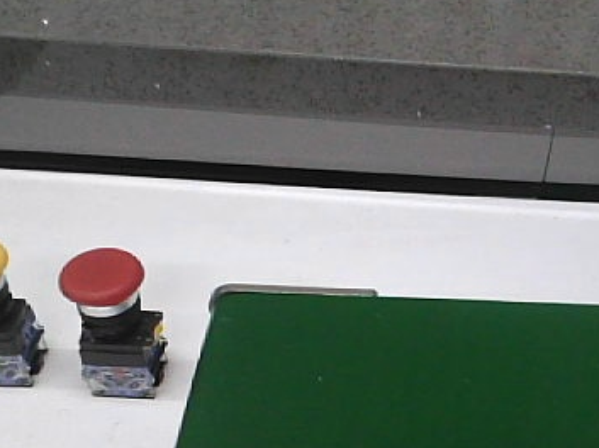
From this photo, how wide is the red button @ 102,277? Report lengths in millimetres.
Best guess: 38 mm.
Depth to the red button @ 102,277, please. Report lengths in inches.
Looks like 15.6 in.
